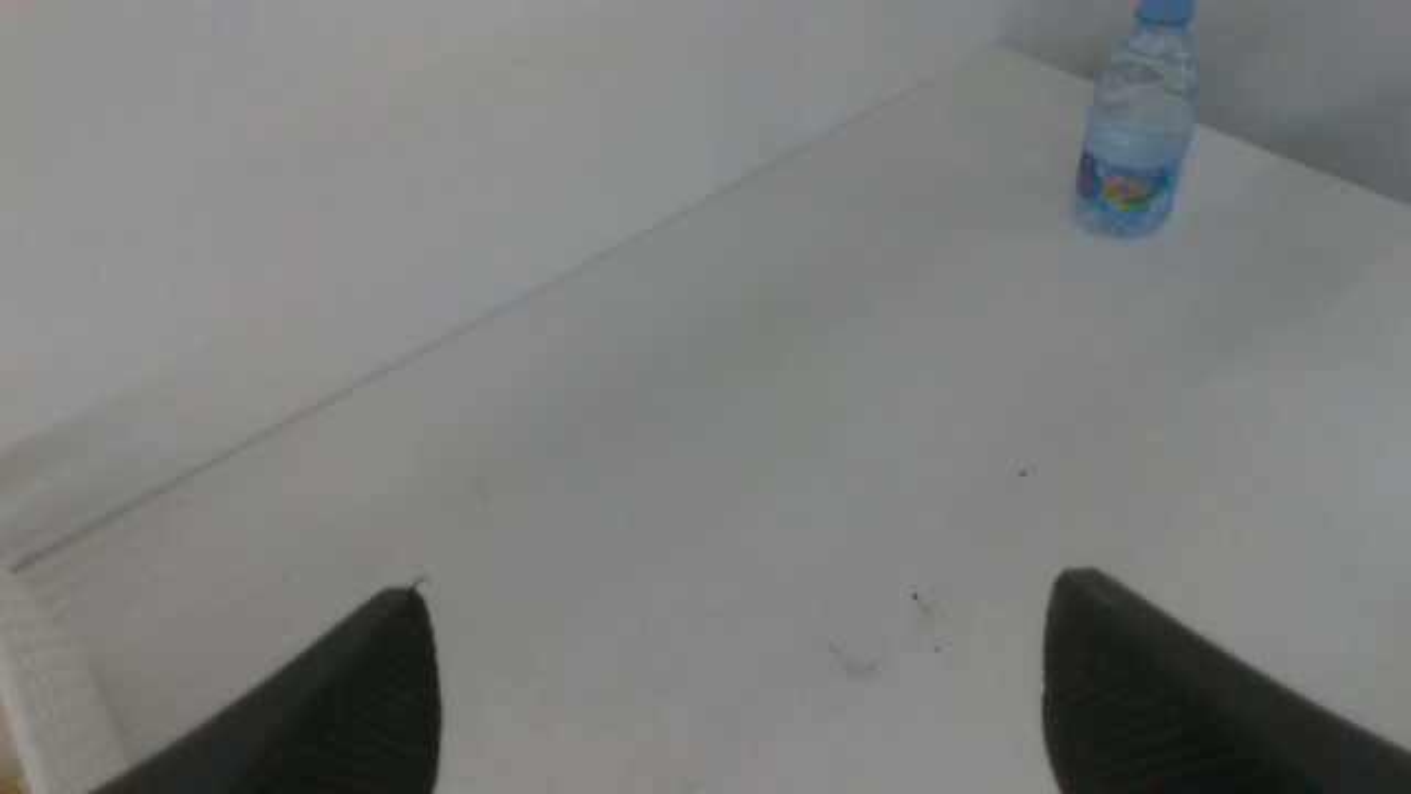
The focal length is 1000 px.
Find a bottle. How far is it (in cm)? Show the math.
Pixel: (1143, 100)
Edges: (1091, 108), (1191, 125)
Size in pixels = √((1191 − 1091)² + (125 − 108)²) = 101 px
Physical size ≈ 6.1 cm
Distance = focal length × physical size ÷ size in pixels = 1000 × 6.1 ÷ 101 = 60.4 cm
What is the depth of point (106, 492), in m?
0.601
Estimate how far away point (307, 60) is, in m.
0.530
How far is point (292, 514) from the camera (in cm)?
59.5
